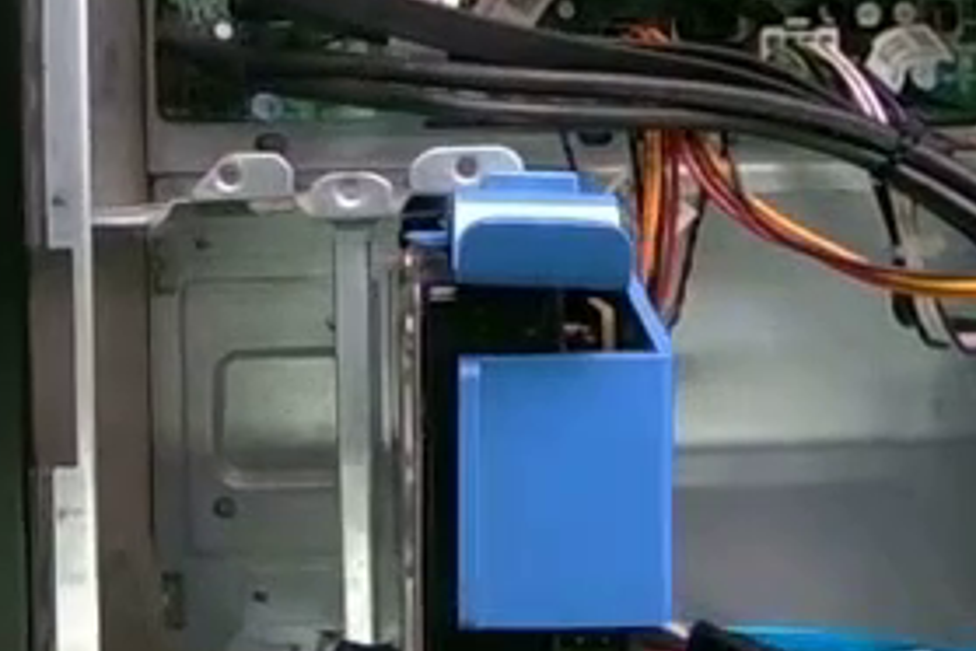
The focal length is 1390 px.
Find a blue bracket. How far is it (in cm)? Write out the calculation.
Pixel: (561, 428)
Opposite edges: (460, 404), (674, 398)
Span in pixels = √((674 − 460)² + (404 − 398)²) = 214 px
Physical span ≈ 2.0 cm
Depth = focal length × physical span ÷ span in pixels = 1390 × 2.0 ÷ 214 = 13.0 cm
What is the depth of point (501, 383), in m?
0.13
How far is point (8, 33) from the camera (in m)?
0.20
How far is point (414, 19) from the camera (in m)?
0.28
